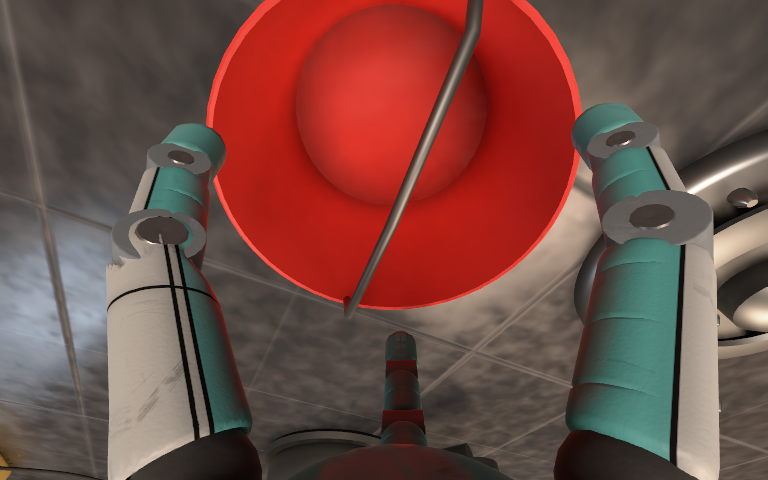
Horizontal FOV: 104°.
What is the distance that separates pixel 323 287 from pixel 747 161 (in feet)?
1.300

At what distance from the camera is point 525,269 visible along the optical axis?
0.391 meters

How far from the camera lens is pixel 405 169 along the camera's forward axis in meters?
0.308

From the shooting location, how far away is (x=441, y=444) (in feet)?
2.398

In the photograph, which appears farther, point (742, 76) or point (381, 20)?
point (742, 76)

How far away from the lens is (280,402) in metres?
0.617

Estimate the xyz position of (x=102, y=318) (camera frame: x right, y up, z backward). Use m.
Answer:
(-0.431, -0.120, -0.464)

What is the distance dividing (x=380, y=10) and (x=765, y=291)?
1.521 ft

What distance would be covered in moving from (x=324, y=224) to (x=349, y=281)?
6.1 centimetres

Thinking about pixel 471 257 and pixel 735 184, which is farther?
pixel 735 184

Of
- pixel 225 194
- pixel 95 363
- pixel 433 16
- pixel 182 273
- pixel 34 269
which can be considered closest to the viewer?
pixel 182 273

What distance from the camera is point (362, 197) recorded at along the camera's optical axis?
328mm

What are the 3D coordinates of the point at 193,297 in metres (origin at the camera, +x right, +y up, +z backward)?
(-0.038, -0.012, -0.061)

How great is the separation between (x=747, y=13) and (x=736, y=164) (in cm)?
12.4

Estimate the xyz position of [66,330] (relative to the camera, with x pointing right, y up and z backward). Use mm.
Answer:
(-506, -144, -484)

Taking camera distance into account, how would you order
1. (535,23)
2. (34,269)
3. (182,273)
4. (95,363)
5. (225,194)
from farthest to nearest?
(95,363) → (34,269) → (225,194) → (535,23) → (182,273)

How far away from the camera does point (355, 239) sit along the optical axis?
280mm

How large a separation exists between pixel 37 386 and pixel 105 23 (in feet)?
2.413

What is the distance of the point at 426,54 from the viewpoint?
0.248 m

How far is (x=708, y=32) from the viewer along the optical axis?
0.786 feet

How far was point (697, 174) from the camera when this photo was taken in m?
0.295

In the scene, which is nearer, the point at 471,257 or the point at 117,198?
the point at 471,257

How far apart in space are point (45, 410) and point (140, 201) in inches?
37.98
